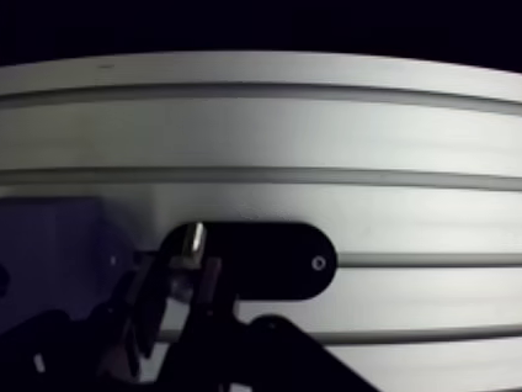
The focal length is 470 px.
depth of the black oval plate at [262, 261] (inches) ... 10
